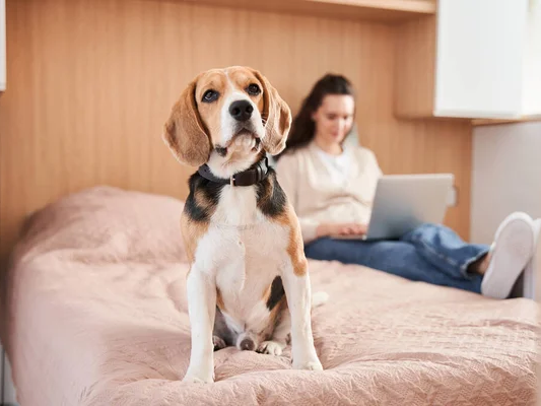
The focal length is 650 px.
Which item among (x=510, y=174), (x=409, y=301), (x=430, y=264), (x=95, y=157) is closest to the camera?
(x=409, y=301)

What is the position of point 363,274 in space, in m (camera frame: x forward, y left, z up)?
(2.11, -0.30, -0.23)

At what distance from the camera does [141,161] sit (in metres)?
2.83

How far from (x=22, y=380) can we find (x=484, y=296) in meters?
1.26

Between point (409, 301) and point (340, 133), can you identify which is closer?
point (409, 301)

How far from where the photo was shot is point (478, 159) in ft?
11.4

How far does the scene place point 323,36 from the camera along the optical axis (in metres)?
3.14

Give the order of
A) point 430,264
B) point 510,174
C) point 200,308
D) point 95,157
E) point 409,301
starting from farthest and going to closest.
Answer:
point 510,174 > point 95,157 > point 430,264 > point 409,301 > point 200,308

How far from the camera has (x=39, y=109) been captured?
2637 mm

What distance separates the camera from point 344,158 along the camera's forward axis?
2.86 m

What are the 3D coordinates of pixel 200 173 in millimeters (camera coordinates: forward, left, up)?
(1193, 128, 55)

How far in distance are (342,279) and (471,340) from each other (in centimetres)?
71

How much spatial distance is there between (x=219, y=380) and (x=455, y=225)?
2.57 metres

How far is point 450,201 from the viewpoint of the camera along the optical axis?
340 cm

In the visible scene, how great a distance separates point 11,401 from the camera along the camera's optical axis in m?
2.09

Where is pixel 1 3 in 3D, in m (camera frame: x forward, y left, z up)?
(2.19, 0.90, 0.67)

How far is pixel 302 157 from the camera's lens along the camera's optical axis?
9.12ft

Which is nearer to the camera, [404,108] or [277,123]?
[277,123]

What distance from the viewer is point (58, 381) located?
129cm

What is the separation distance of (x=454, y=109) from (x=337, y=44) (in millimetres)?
651

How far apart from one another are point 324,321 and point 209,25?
1816mm

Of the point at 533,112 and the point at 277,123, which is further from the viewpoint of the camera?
the point at 533,112

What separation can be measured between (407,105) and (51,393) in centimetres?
232
